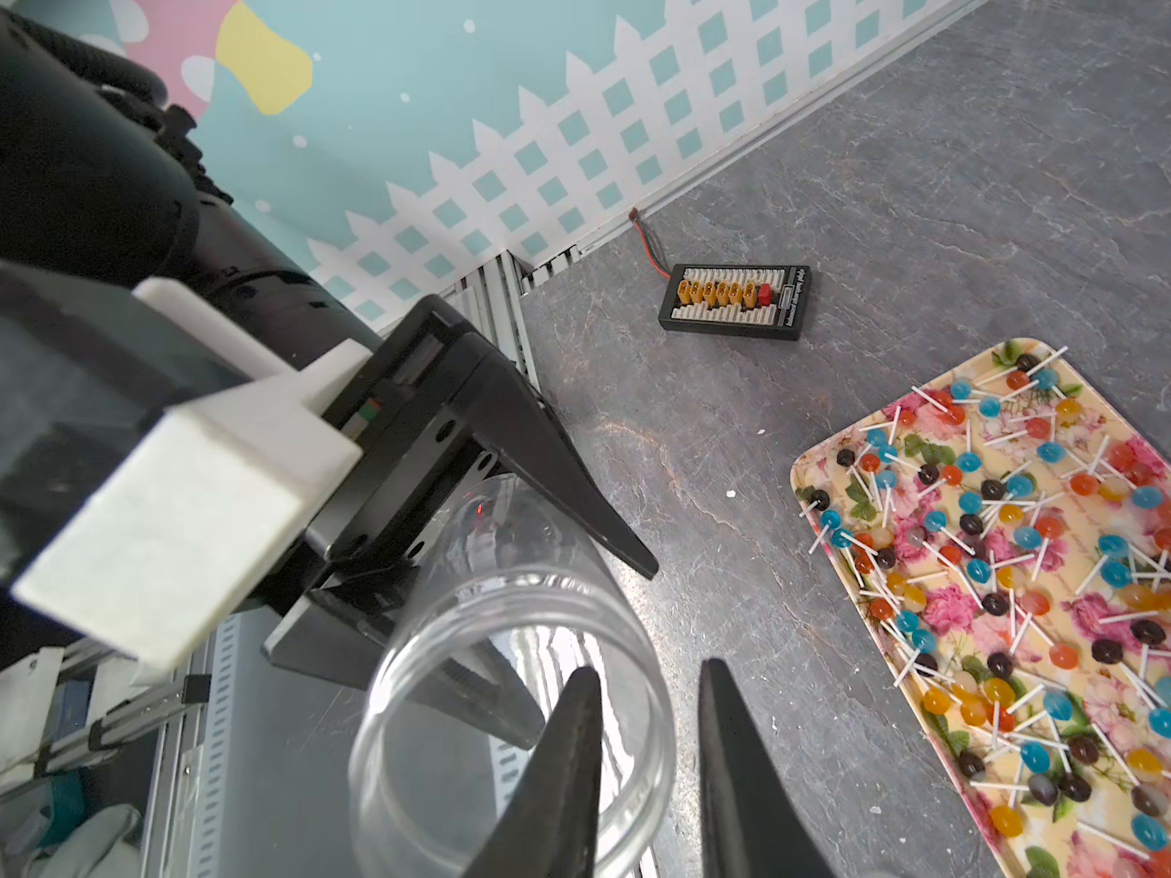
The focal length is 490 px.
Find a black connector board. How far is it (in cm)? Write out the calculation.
Location: (724, 300)
Opposite edges: (666, 292), (805, 303)
Span in the image = sqrt((805 - 666)**2 + (303 - 292)**2) = 139 px
Physical span ~ 14.2 cm
Depth = focal length * physical span / span in the image = 490 * 14.2 / 139 = 50.1 cm
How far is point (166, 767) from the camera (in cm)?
57.3
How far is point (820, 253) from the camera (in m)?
0.490
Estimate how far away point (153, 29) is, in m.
0.411
